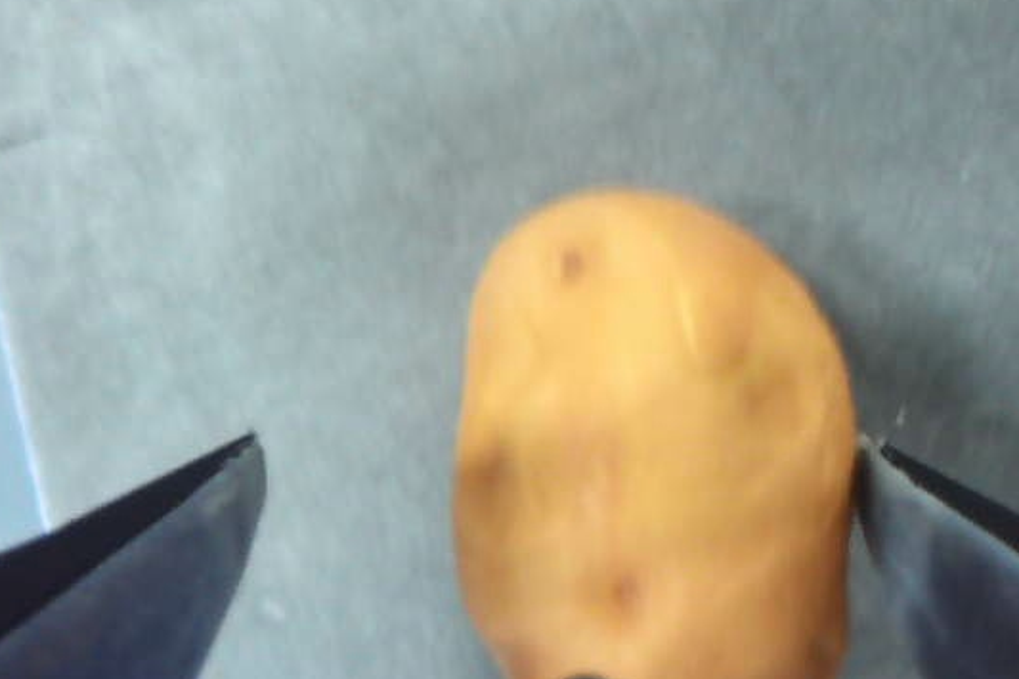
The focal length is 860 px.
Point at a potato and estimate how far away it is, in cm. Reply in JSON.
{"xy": [650, 479], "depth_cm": 10.5}
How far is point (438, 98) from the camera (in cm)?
17.8
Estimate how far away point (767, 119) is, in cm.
16.8
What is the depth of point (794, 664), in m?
0.105
